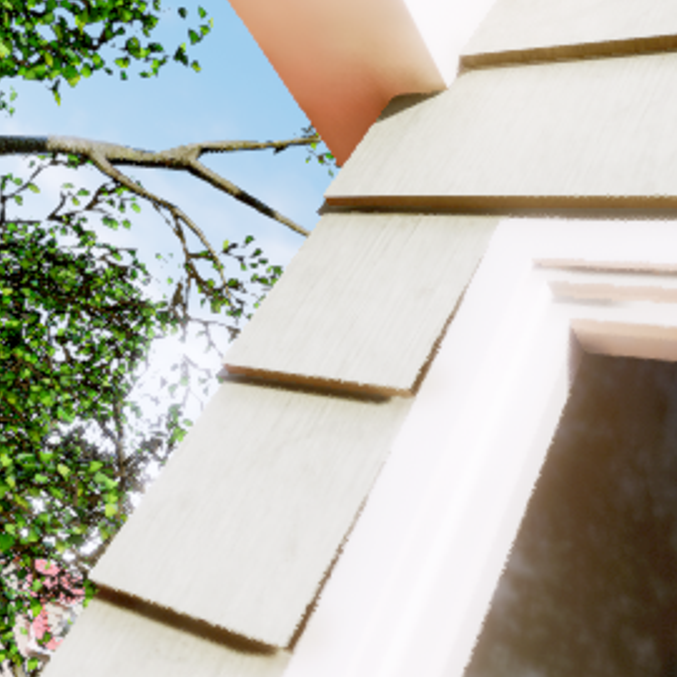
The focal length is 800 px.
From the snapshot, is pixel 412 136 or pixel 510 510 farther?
pixel 412 136

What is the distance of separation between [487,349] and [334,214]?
0.34m

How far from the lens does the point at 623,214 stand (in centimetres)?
77

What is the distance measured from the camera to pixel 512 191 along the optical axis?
2.79 feet

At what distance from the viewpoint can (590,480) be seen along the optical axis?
4.87 feet

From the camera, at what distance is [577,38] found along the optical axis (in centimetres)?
96

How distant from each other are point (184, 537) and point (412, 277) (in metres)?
0.34

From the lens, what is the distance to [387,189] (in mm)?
964

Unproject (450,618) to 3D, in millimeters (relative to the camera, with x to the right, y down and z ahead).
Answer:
(92, 230, 637)

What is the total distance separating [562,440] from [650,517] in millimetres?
594

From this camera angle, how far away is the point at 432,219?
0.91 m

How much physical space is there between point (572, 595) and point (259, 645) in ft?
3.16

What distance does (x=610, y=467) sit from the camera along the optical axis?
1560 millimetres

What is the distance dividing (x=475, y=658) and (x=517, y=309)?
26.4 inches

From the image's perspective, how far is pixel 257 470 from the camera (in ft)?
2.64

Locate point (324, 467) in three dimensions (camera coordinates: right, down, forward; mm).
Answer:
(-7, 123, 763)

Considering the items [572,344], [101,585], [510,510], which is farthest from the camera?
[101,585]

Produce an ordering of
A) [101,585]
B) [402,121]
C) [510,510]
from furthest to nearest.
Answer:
[402,121] > [101,585] > [510,510]

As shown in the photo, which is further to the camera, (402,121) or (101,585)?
(402,121)

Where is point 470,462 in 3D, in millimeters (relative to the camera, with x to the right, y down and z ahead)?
(119, 111, 699)

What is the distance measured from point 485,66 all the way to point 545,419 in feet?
1.74

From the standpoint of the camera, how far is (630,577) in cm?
171
